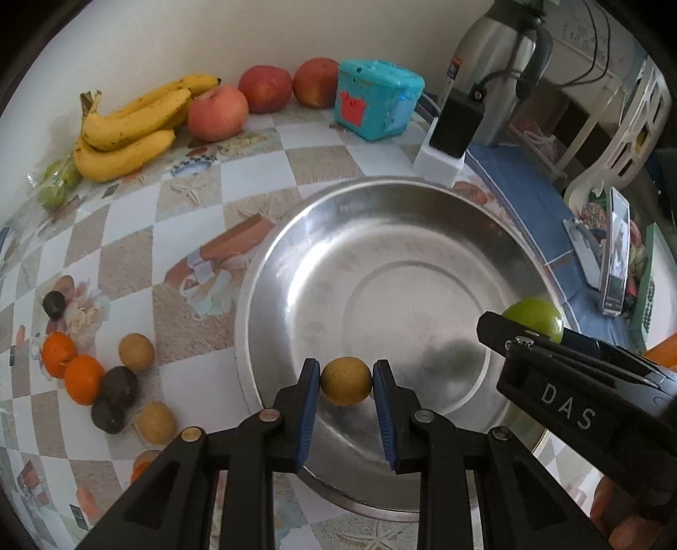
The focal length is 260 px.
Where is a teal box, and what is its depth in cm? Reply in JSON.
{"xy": [376, 99], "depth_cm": 20.8}
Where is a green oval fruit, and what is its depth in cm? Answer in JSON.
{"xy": [534, 317], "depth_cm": 12.0}
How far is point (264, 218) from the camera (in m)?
0.195
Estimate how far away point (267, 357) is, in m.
0.135
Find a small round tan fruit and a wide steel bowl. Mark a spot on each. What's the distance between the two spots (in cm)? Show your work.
Small round tan fruit: pixel (346, 382), depth ≈ 11.6 cm
Wide steel bowl: pixel (295, 262), depth ≈ 16.7 cm
Offset across the image ≈ 7.0 cm
Depth offset = 16.7 - 11.6 = 5.1 cm
Distance = sqrt(offset across the image^2 + depth offset^2) = sqrt(7.0^2 + 5.1^2) = 8.7 cm
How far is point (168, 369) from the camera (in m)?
0.140
